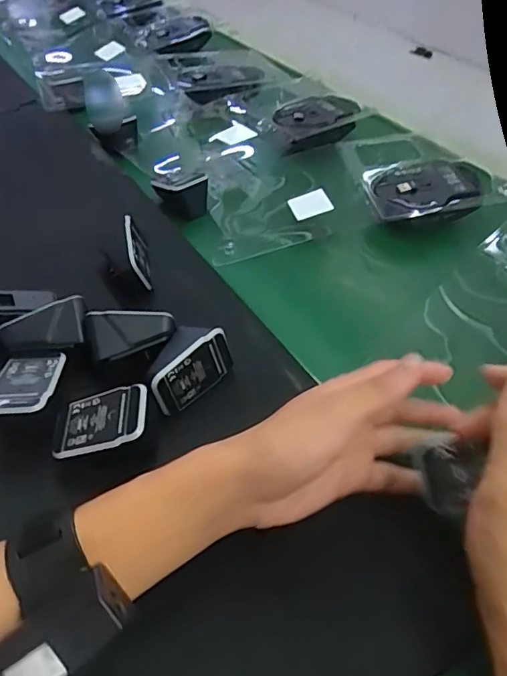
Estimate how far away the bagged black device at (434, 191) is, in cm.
53.0
